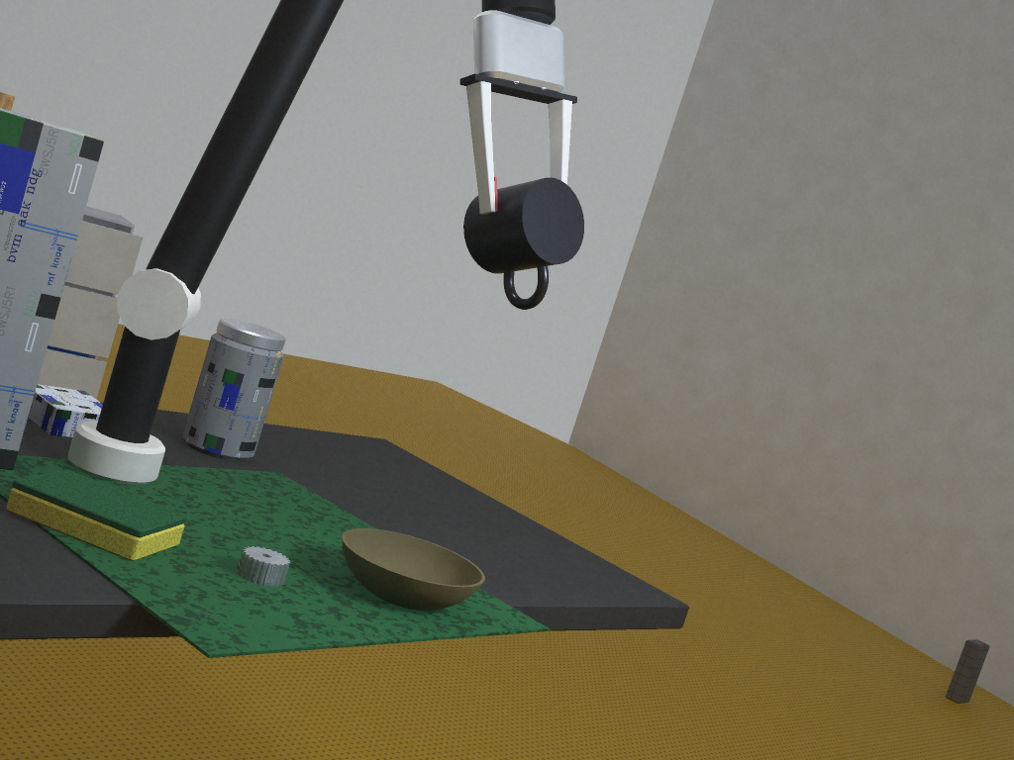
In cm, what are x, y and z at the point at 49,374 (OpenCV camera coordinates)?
(-100.3, -1.2, 276.6)

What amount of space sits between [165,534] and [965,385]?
413.2cm

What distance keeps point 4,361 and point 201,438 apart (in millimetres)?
315

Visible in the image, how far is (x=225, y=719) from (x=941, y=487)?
3.157 m

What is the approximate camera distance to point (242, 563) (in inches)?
38.82

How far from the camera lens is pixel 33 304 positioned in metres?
1.037

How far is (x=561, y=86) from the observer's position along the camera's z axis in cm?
117.4

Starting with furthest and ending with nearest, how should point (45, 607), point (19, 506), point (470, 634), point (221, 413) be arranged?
point (221, 413) → point (470, 634) → point (19, 506) → point (45, 607)

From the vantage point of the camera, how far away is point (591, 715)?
2.868m

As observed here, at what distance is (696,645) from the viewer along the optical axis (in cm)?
370.4

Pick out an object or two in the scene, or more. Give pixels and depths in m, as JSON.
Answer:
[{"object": "sponge", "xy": [96, 514], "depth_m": 0.946}, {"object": "jar", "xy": [234, 390], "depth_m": 1.320}]

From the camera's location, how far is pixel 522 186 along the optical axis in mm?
1121

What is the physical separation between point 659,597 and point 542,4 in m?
0.622

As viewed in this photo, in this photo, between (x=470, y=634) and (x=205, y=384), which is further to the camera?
(x=205, y=384)

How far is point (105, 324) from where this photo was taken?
2794mm

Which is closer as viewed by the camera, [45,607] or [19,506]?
[45,607]

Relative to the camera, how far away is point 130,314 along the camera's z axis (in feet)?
3.633

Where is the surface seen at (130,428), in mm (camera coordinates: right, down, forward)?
(-338, 44, 1134)
